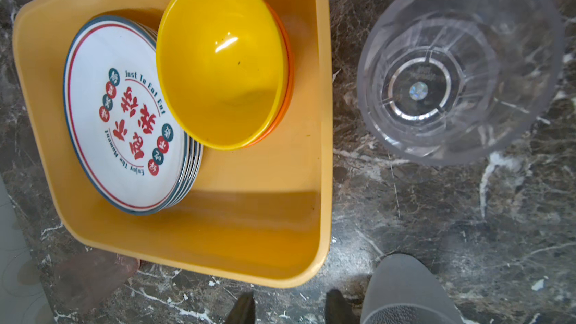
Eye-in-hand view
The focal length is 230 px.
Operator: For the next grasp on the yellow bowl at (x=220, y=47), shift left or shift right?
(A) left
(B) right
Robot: A
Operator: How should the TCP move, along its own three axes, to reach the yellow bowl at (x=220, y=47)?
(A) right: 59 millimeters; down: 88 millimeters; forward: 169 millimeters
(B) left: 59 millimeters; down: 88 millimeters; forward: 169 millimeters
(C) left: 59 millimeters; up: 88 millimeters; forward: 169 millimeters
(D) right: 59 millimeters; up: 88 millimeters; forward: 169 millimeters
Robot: C
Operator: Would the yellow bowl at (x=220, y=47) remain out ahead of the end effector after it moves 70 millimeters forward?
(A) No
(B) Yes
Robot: B
